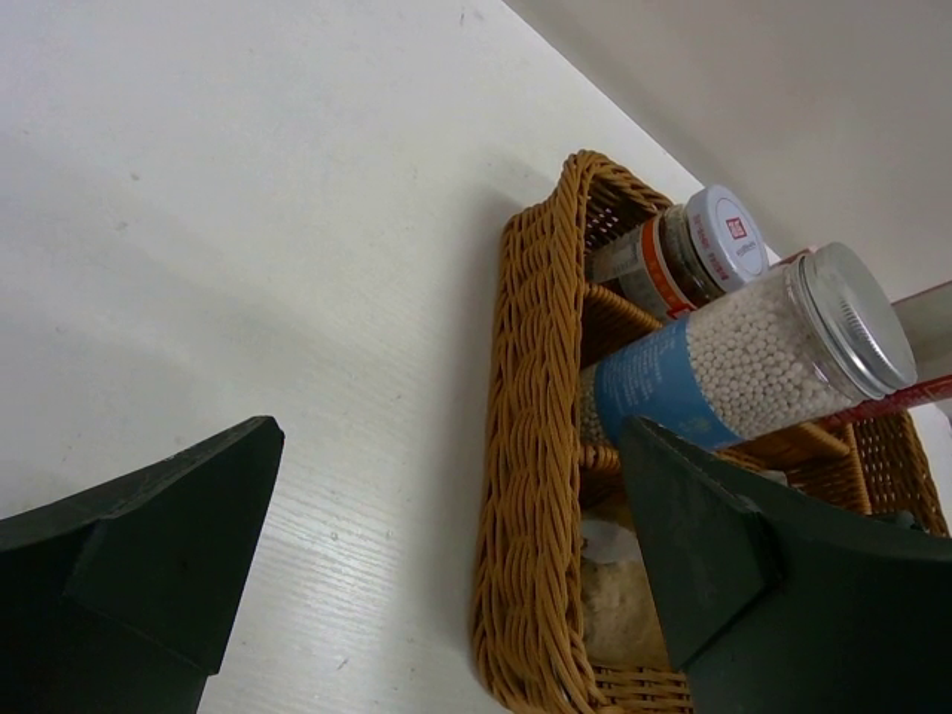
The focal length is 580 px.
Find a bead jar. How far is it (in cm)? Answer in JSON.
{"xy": [808, 342], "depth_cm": 19.8}
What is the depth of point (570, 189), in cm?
29.7
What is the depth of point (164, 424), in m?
0.20
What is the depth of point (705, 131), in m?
0.56
